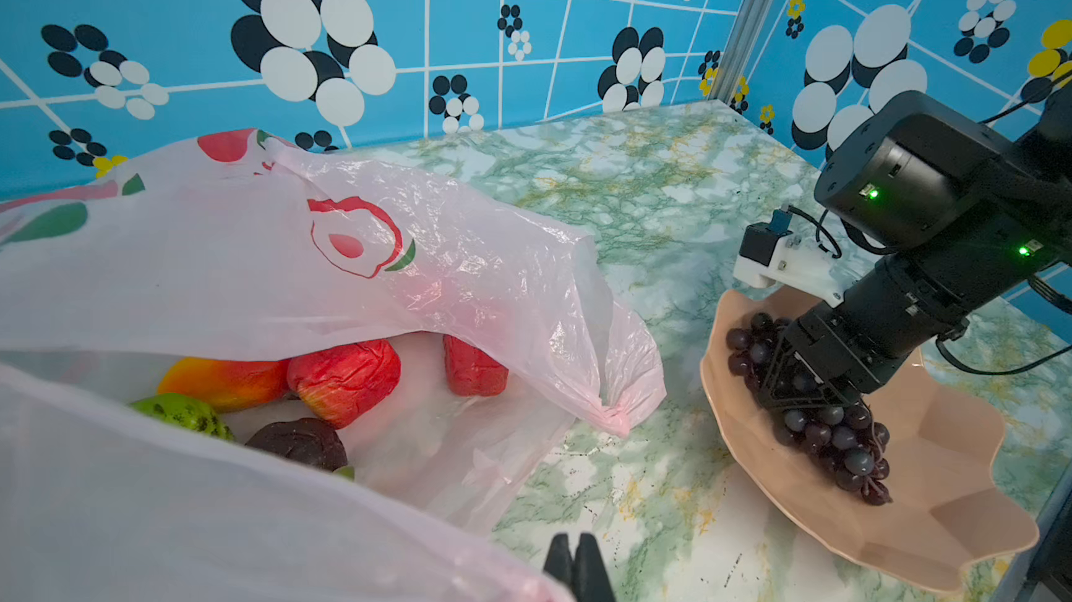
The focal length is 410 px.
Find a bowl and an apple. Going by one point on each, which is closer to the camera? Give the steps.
Bowl: at (954, 486), depth ≈ 32.4 cm
Apple: at (343, 378), depth ≈ 26.6 cm
Comparison: 26.6 < 32.4
Answer: apple
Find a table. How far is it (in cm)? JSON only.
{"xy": [658, 518], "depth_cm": 31.2}
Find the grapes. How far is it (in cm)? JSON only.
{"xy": [844, 435], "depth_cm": 33.0}
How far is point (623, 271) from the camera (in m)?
0.48
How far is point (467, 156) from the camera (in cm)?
56.6
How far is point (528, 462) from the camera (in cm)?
32.2
